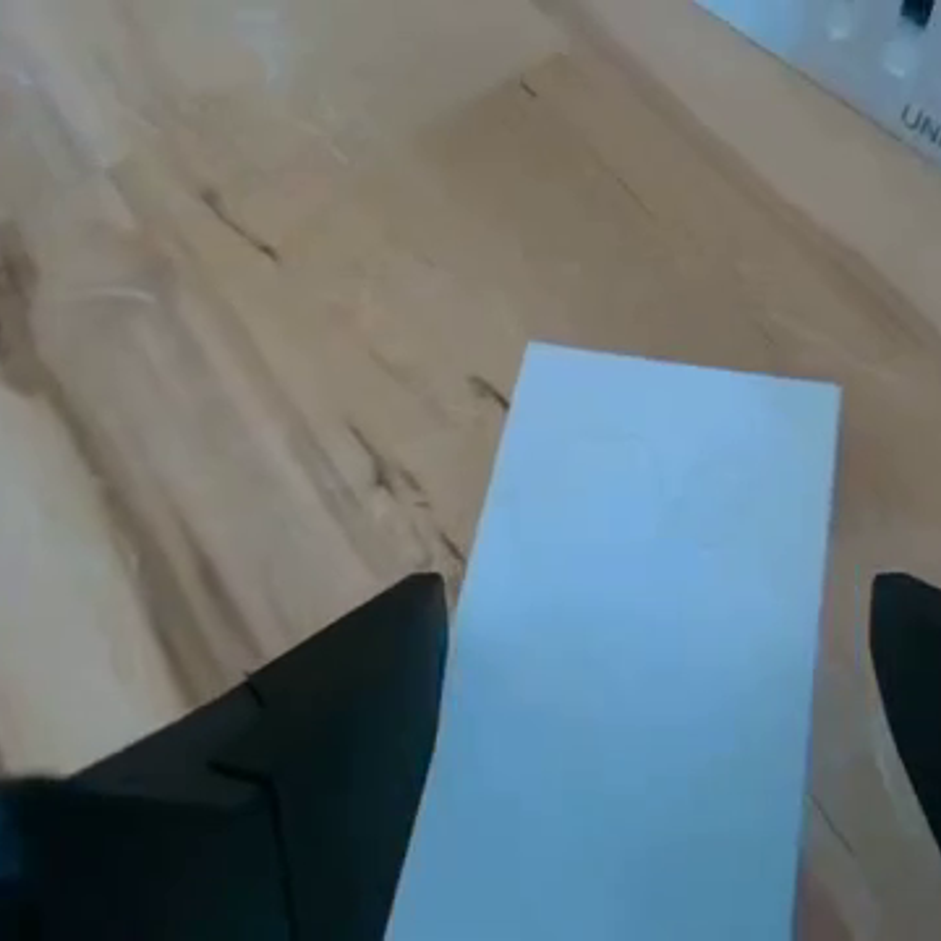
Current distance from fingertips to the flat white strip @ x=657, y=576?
6 millimetres
